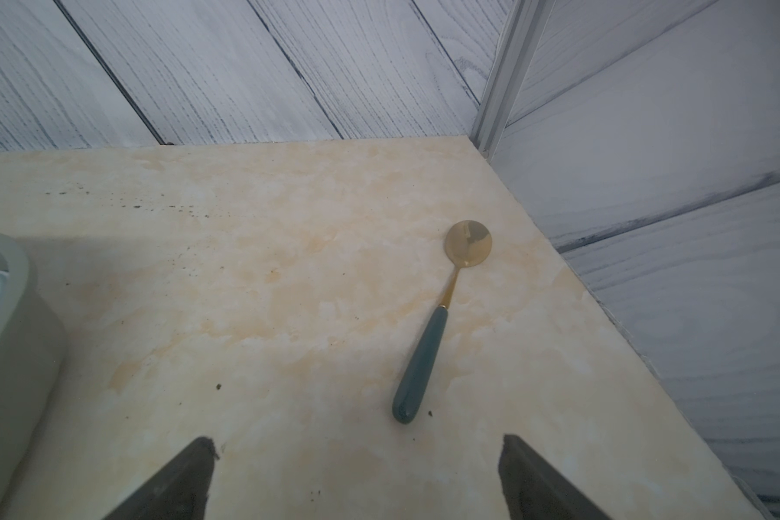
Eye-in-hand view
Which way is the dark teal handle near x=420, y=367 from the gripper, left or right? right
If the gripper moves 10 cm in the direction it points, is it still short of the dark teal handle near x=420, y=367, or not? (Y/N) N
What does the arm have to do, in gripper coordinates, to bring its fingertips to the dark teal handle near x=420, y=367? right 3.8 cm, then down 4.5 cm, then forward 8.1 cm
